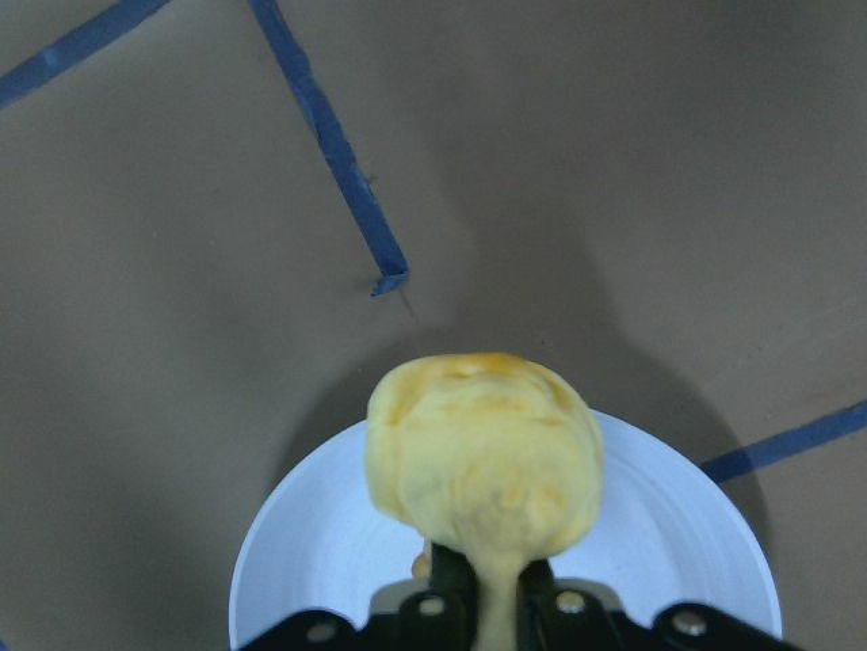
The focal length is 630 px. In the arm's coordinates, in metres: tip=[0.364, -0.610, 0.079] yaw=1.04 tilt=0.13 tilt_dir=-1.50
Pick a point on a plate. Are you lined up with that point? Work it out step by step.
Plate: pixel (669, 541)
Spot straight below the gripper: (484, 557)
Gap right in the image ~ 0.067 m
Gap up in the image ~ -0.035 m (as if seen from straight overhead; perspective puts the point's pixel above the landing spot)
Image right, in the arm's axes = (cos(yaw), sin(yaw)) = (cos(1.04), sin(1.04)) = (0.506, 0.862)
Image up, in the arm's axes = (-sin(yaw), cos(yaw)) = (-0.862, 0.506)
Move = gap right * image right + gap up * image up = 0.067 * (0.506, 0.862) + (-0.035) * (-0.862, 0.506) = (0.064, 0.040) m
New position = tip + move = (0.364, -0.610) + (0.064, 0.040) = (0.428, -0.570) m
Length of the move = sqrt(0.064**2 + 0.040**2) = 0.075 m
Lined up (within 0.02 m)? 0.075 >= 0.02, so no
